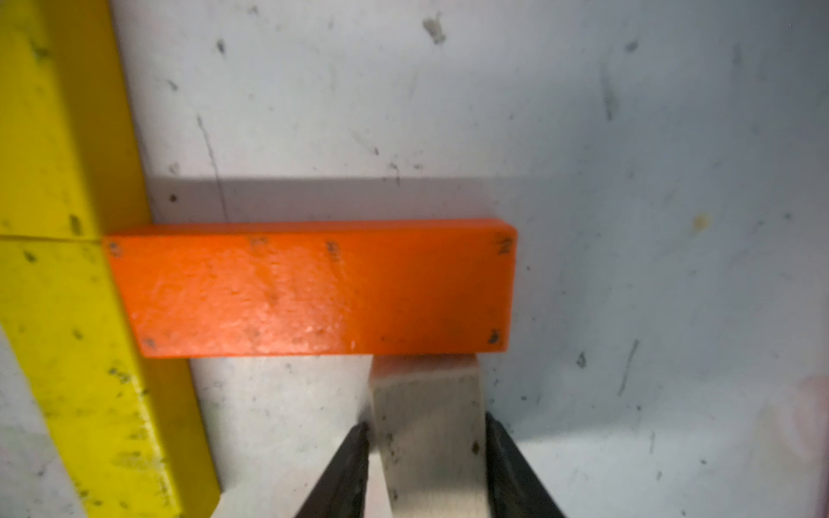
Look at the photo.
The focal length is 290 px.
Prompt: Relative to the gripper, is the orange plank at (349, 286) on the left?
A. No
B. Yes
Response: B. Yes

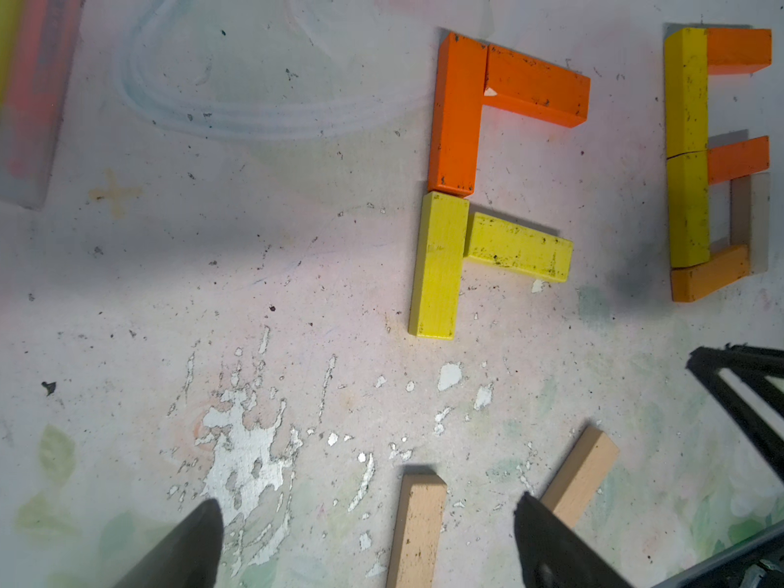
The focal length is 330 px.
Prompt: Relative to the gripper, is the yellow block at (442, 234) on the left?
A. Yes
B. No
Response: B. No

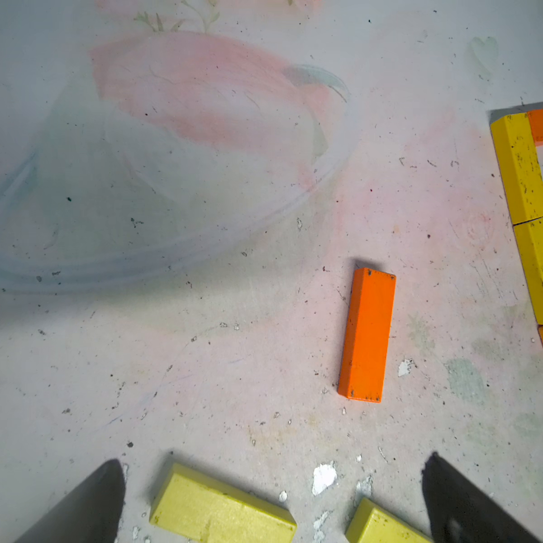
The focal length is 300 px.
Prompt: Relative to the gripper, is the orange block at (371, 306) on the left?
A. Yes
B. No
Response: B. No

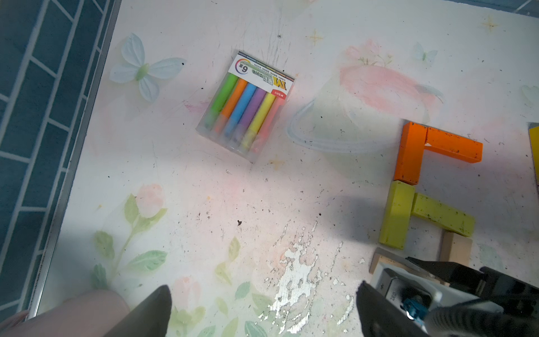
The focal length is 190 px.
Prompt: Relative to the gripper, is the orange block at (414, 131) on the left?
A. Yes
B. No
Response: B. No

